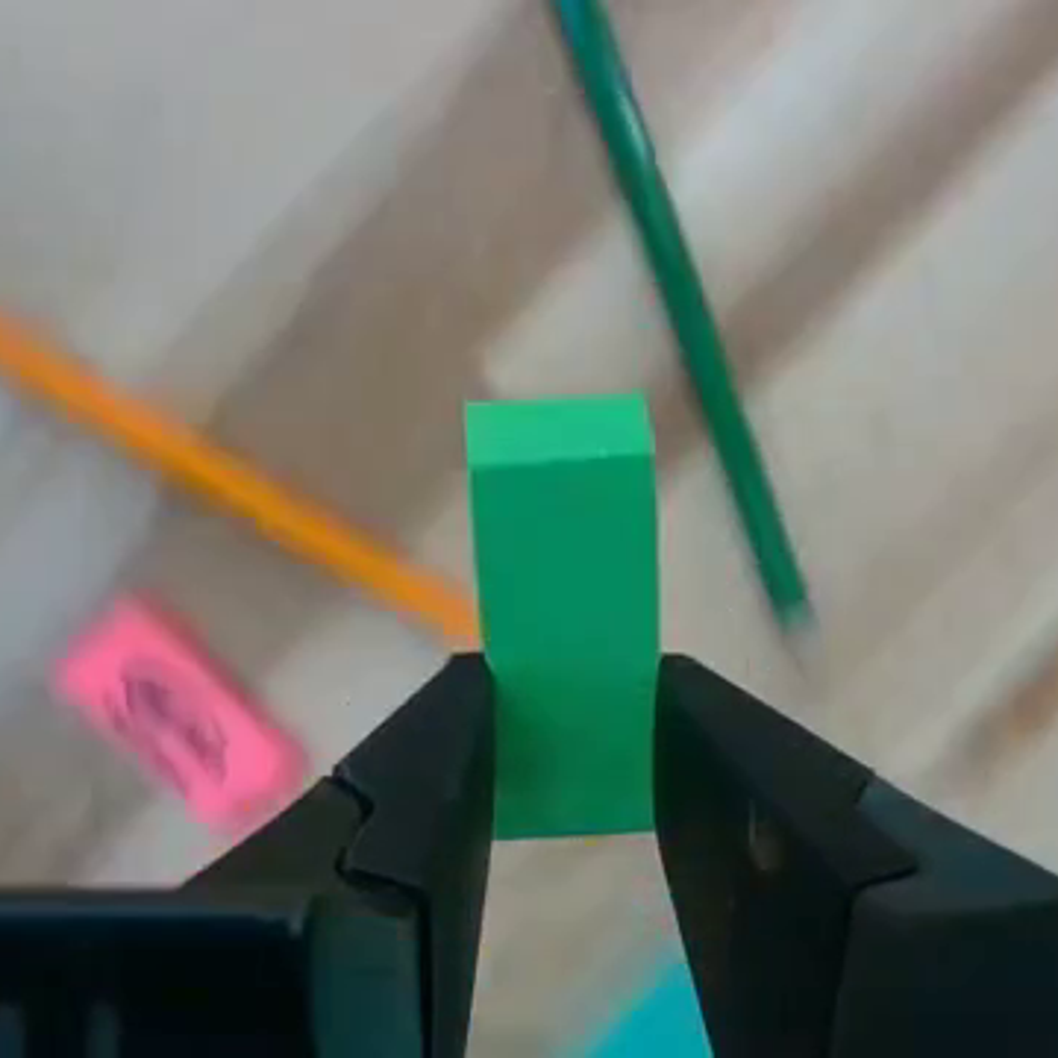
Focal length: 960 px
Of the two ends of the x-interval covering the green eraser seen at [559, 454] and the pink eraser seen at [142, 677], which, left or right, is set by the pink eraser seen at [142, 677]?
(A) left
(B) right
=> A
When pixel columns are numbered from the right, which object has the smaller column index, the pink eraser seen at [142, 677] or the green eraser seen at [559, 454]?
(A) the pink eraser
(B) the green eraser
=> B
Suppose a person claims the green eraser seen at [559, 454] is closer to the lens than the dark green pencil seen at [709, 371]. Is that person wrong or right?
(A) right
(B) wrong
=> A
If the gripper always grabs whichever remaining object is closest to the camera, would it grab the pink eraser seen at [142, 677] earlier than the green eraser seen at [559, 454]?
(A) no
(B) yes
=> A
